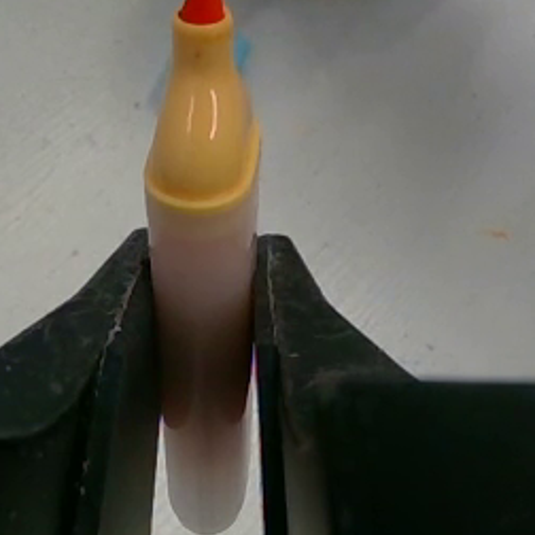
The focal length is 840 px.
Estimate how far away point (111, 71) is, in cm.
33.8
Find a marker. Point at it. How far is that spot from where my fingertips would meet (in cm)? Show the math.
Where the fingertips would meet: at (212, 252), depth ≈ 14.9 cm
Marker: at (204, 151), depth ≈ 10.2 cm
Ahead = object depth - fingertip depth = 10.2 - 14.9 = -4.7 cm
Right of the fingertips ≈ 0.1 cm
Down from the fingertips ≈ -1.8 cm
Straight-line distance = √(ahead² + right² + down²) = √((-4.7)² + 0.1² + (-1.8)²) = 5.0 cm
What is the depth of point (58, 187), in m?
0.319
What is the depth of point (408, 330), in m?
0.351
